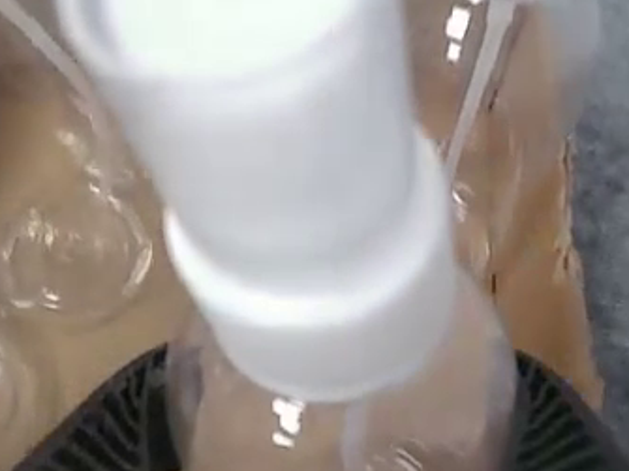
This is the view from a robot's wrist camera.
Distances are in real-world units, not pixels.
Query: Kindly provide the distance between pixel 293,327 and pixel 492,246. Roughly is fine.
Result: 14 centimeters
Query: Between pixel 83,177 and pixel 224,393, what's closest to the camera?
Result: Pixel 224,393
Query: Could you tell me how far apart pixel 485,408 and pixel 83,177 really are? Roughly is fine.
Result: 14 centimeters
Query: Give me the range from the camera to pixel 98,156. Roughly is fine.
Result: 22 centimeters
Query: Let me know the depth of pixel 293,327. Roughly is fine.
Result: 8 centimeters
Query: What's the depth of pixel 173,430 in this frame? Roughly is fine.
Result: 12 centimeters
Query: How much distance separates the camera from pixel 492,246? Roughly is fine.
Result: 22 centimeters
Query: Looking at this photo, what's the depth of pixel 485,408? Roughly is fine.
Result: 11 centimeters
